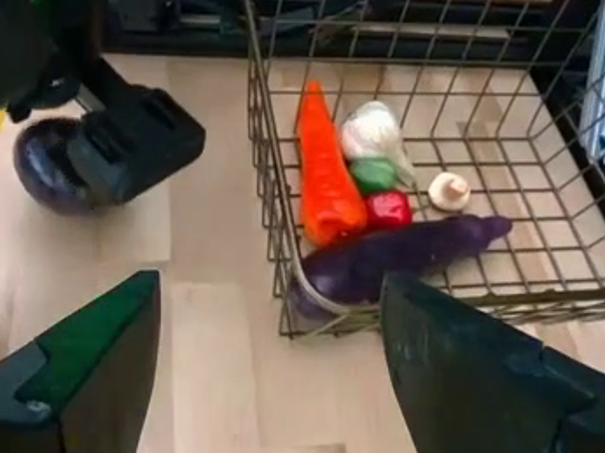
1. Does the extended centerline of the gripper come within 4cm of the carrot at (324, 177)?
No
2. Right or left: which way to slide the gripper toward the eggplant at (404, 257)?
Right
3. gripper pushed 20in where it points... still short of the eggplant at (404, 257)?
No
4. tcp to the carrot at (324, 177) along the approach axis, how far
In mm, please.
268mm
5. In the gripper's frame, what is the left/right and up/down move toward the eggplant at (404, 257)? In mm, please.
Right by 100mm / down by 102mm
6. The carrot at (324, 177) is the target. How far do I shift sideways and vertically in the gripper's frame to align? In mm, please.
Right by 55mm / down by 65mm
